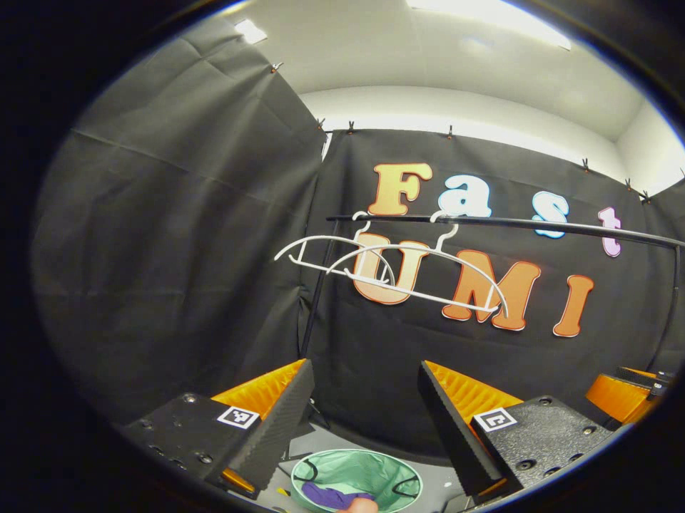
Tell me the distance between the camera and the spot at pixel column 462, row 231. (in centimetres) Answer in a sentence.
It's roughly 83.5cm from the lens.

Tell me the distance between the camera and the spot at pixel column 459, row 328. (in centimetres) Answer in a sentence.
It's roughly 75.3cm from the lens.

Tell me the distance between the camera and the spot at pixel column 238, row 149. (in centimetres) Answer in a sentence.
It's roughly 67.0cm from the lens.

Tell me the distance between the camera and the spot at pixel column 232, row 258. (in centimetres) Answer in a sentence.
It's roughly 76.0cm from the lens.

